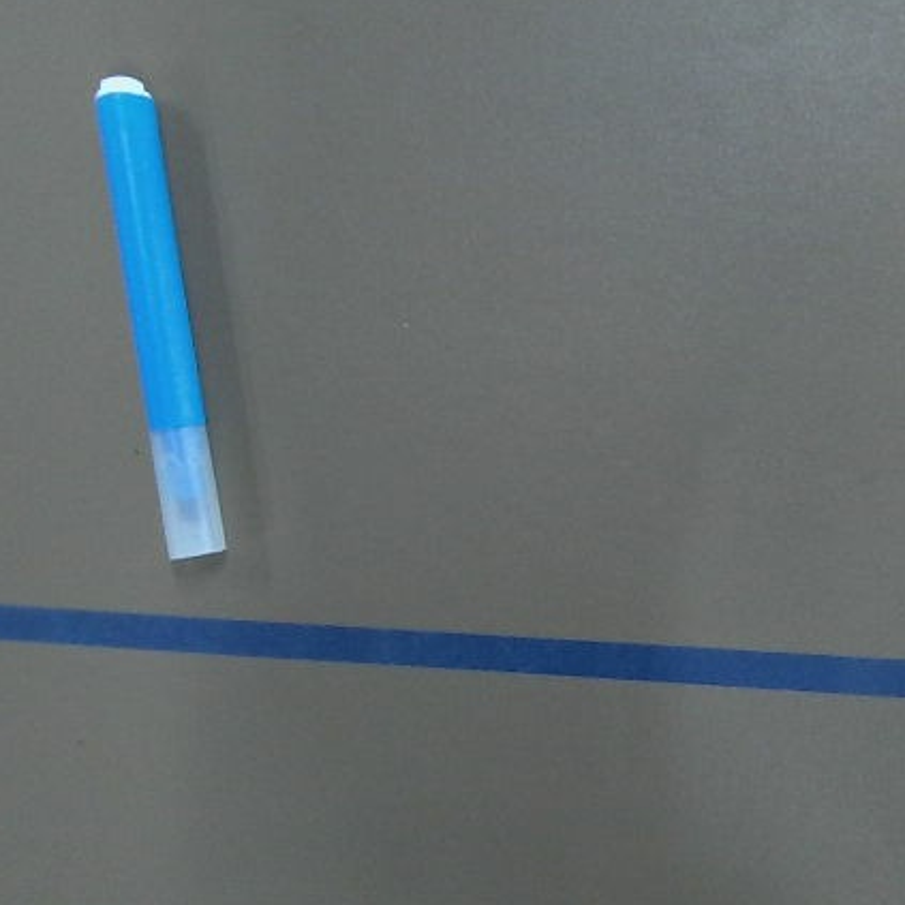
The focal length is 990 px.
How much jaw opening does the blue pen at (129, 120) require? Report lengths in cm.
1.5
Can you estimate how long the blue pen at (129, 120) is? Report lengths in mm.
133
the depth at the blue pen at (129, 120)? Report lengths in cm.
26.8
